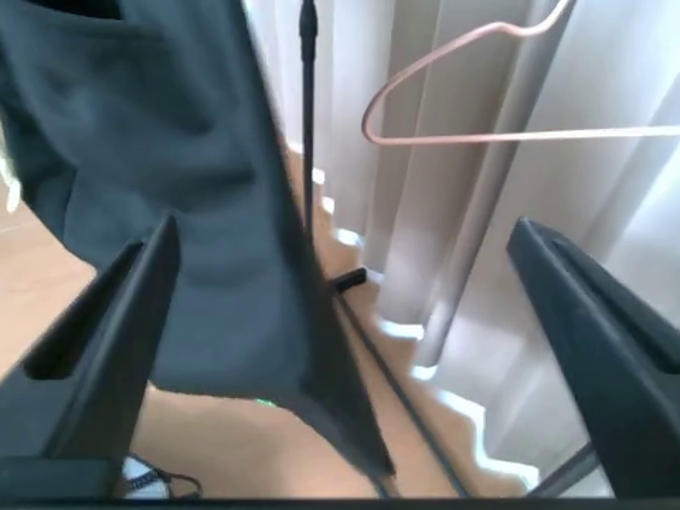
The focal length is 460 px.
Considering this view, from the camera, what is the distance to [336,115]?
1254 millimetres

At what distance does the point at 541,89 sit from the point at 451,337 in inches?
23.77

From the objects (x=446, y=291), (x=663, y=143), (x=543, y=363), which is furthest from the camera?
(x=446, y=291)

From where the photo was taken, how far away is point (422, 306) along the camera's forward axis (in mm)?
1260

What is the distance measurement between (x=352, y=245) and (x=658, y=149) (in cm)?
112.5

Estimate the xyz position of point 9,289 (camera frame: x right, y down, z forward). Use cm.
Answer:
(-106.6, 11.2, 137.8)

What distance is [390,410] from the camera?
1.21 m

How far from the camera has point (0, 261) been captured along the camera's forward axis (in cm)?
145.4

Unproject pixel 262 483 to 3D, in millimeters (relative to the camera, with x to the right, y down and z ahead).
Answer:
(-186, 548, 1064)

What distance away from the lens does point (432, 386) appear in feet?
4.08

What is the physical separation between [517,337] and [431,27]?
62.4cm

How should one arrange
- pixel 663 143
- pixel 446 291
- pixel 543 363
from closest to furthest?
1. pixel 663 143
2. pixel 543 363
3. pixel 446 291

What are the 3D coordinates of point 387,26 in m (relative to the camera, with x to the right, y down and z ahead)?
(0.100, -0.490, 0.978)

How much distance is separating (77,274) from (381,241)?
1002mm

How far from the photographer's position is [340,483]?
3.536ft

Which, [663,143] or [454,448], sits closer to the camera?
[663,143]

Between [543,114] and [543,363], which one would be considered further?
[543,363]

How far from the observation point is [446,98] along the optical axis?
0.84 meters

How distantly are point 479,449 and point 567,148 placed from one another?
2.668ft

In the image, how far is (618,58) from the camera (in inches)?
21.47

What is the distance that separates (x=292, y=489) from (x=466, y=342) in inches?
21.04

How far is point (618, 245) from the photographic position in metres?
0.60
